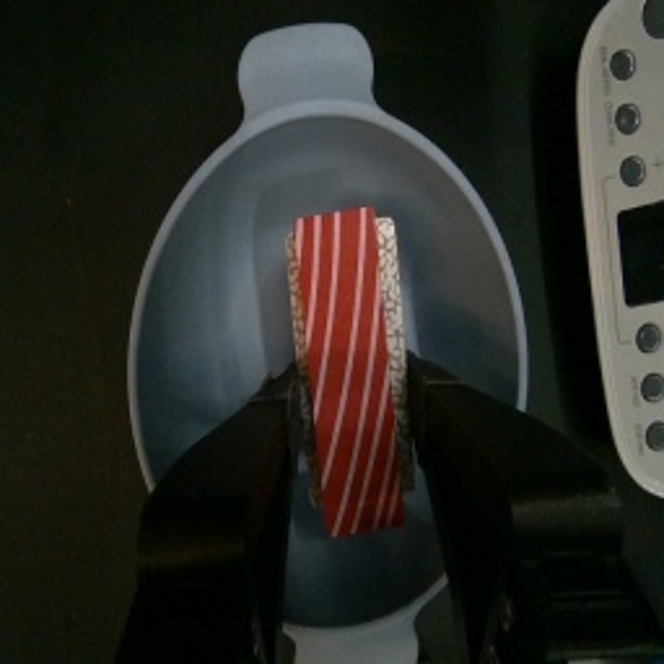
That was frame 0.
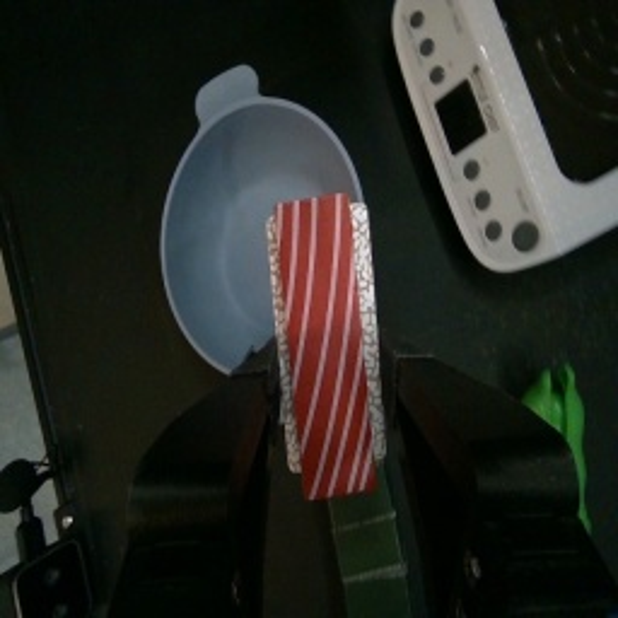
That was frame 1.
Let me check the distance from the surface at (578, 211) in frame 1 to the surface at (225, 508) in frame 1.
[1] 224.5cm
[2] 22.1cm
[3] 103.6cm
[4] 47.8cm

[2] 22.1cm

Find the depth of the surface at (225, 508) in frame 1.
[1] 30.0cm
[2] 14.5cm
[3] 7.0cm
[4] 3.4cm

[3] 7.0cm

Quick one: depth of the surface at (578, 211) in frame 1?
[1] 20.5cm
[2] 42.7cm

[1] 20.5cm

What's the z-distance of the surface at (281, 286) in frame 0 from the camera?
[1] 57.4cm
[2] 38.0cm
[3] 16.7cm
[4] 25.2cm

[3] 16.7cm

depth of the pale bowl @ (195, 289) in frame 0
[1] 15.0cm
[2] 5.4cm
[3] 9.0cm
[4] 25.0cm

[1] 15.0cm

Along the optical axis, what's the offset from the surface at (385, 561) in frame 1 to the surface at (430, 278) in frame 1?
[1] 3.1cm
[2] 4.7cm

[2] 4.7cm

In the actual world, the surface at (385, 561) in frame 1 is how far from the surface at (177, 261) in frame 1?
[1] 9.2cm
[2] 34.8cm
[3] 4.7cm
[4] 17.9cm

[4] 17.9cm

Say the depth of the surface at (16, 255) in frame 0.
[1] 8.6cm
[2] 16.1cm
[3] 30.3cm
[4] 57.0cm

[2] 16.1cm

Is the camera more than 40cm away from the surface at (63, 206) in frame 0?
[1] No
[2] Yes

[1] No

